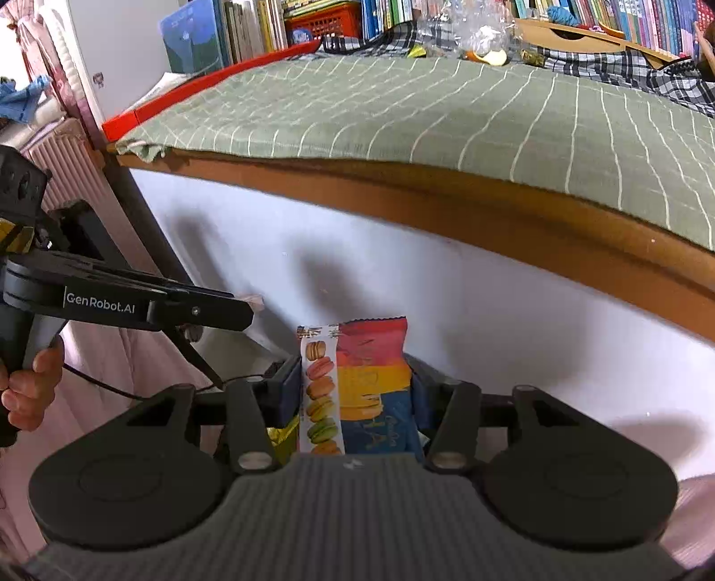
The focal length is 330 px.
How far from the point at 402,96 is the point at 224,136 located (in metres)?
0.169

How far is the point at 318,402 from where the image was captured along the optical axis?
11.9 cm

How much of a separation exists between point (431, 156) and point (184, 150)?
303 millimetres

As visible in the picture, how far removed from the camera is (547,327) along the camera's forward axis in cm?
23.7

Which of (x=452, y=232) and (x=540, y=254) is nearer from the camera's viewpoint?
(x=540, y=254)

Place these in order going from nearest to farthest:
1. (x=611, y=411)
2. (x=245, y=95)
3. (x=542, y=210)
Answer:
(x=542, y=210), (x=611, y=411), (x=245, y=95)

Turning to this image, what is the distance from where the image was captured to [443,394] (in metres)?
0.094

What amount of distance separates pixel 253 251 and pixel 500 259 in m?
0.375

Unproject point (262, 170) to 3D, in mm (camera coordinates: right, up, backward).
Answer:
(-91, 112, -306)

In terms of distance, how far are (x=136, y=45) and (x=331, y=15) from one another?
1.627 feet

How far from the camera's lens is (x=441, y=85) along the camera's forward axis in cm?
28.4

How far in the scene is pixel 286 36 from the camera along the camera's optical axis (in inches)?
28.75

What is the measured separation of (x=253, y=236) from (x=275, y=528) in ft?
1.471

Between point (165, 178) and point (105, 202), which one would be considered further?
point (105, 202)

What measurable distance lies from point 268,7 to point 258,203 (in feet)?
2.184

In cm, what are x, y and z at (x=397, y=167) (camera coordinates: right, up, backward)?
(2.5, 6.8, -18.6)

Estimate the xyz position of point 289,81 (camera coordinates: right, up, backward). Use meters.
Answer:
(-0.096, 0.298, -0.417)

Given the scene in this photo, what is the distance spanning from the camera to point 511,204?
15.6 cm

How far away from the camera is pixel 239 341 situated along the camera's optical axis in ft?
2.946

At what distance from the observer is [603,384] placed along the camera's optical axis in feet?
0.755

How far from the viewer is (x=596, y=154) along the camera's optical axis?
147 millimetres

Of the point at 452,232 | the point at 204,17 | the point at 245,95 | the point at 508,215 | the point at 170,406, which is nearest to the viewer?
the point at 170,406

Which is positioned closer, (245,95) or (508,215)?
(508,215)
